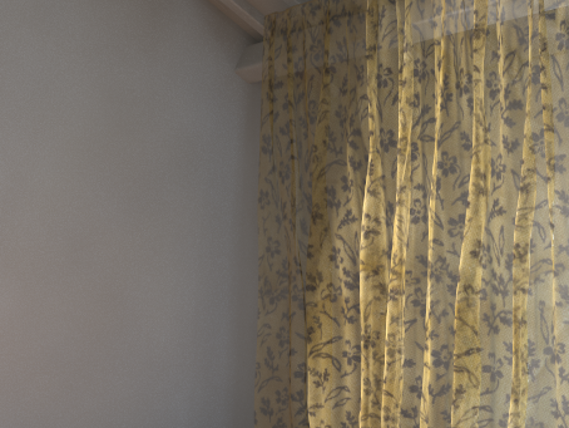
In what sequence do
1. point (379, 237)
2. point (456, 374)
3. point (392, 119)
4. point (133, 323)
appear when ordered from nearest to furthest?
point (133, 323) < point (392, 119) < point (456, 374) < point (379, 237)

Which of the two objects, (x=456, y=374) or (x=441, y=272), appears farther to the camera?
(x=456, y=374)

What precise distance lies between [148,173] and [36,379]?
50.3 inches

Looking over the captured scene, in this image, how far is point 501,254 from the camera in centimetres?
1369

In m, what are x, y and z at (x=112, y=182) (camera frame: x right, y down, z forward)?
(-0.94, -0.17, 6.03)

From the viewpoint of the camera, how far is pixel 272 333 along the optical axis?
54.8 feet

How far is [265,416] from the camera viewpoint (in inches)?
650

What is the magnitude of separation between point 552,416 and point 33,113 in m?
8.84

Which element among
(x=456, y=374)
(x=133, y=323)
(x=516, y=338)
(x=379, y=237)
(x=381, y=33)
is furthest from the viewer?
(x=379, y=237)

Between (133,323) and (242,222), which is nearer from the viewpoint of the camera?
(133,323)

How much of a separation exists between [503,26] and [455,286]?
3370mm

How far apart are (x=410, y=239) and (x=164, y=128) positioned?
9231 mm

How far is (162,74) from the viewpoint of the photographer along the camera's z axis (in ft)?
20.5

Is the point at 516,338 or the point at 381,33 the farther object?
the point at 516,338

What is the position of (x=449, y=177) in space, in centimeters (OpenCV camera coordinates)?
(215, -48, 1475)

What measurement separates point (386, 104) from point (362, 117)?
1.39 ft

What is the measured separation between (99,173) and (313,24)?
10792mm

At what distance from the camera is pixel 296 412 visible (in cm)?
1631

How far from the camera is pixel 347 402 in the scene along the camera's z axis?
15386 mm

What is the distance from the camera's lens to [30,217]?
18.8ft

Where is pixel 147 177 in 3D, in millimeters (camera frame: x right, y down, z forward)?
(-766, -202, 6164)

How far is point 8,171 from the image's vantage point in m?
5.67

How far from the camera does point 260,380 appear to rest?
16.5m
